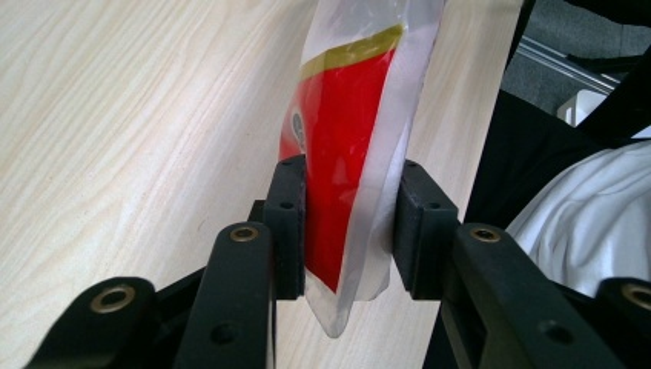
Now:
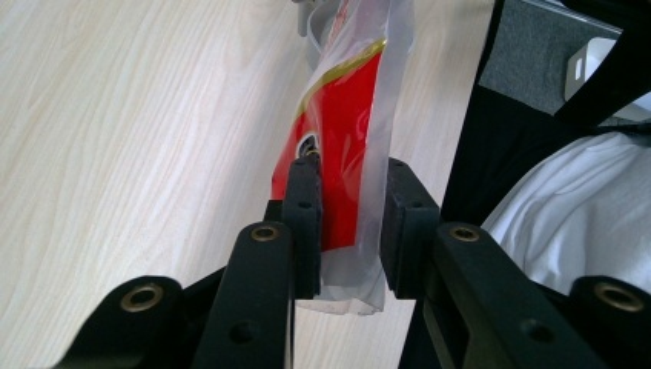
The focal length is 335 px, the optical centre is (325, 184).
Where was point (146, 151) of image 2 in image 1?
[112, 81]
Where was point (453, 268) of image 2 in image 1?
on the gripper
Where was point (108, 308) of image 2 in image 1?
on the gripper
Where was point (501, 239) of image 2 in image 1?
[532, 244]
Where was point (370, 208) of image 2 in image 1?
moved
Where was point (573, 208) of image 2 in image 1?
[624, 207]
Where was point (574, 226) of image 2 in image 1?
[632, 226]
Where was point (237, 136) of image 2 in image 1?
[231, 79]
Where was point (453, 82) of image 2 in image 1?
[484, 59]
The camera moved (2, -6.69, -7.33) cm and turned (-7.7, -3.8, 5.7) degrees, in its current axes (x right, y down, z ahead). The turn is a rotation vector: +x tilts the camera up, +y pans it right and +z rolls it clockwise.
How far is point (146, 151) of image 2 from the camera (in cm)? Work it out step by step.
In image 1: (112, 81)
Lens distortion: small
Without the rotation = (112, 81) rotated by (7.7, 3.8, -5.7) degrees = (122, 56)
Disparity in y = 56 - 151 = -95 px
Pixels from centre = 56 - 184 = -128 px
Depth = (focal length × move down - pixels from centre × move ahead) / disparity = (335 × (-6.69) - (-128) × (-7.33)) / (-95) = (-2241.15 - 938.24) / (-95) = -3179.39 / (-95) = 33.5 cm
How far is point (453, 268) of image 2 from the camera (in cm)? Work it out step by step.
In image 1: it moves with the camera, so can't triangulate
Estimated depth ≈ 6.8 cm
